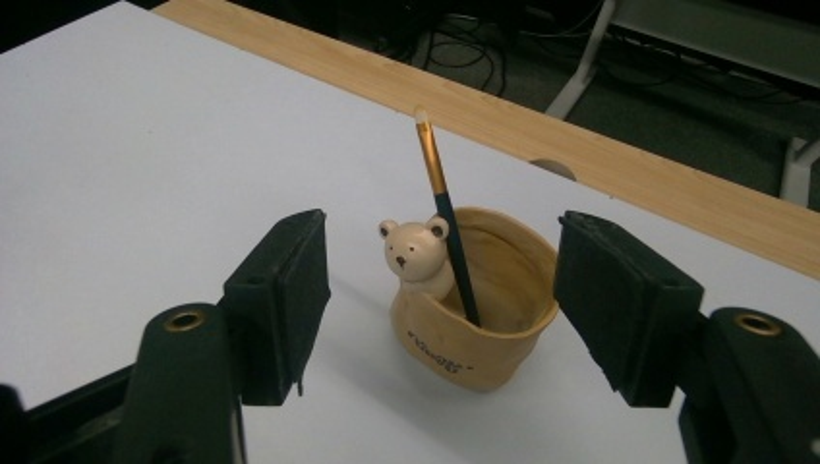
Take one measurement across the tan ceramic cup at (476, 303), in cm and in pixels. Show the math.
Real span ≈ 9.1 cm
Opposite edges: (430, 369), (529, 230)
Apparent span = √((529 - 430)² + (369 - 230)²) = 171 px
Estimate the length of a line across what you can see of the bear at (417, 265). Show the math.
Real span ≈ 3.1 cm
Opposite edges: (413, 223), (420, 291)
Apparent span = √((420 - 413)² + (291 - 223)²) = 68 px
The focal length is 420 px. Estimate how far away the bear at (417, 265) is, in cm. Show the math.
Distance = focal length · real span / apparent span = 420 · 3.1 / 68 = 19.1 cm
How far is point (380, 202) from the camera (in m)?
0.328
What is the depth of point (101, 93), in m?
0.401
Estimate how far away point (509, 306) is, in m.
0.259
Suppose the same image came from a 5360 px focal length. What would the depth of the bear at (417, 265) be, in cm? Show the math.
Distance = focal length · real span / apparent span = 5360 · 3.1 / 68 = 244.4 cm
